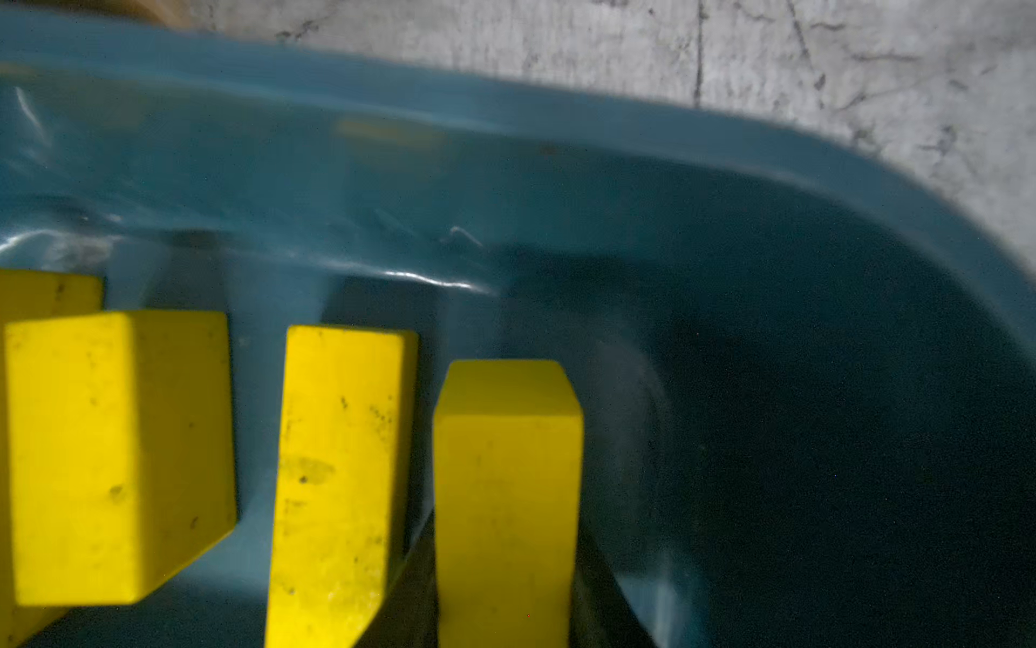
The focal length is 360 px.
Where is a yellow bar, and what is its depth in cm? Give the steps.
Location: (505, 492)
Opposite edges: (434, 504), (579, 504)
Span in the image = 579 − 434 = 145 px
True span ≈ 2.6 cm
Depth = focal length × true span ÷ span in the image = 360 × 2.6 ÷ 145 = 6.5 cm
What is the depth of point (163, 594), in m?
0.103
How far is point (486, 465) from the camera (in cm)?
6.3
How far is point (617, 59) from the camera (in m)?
0.104
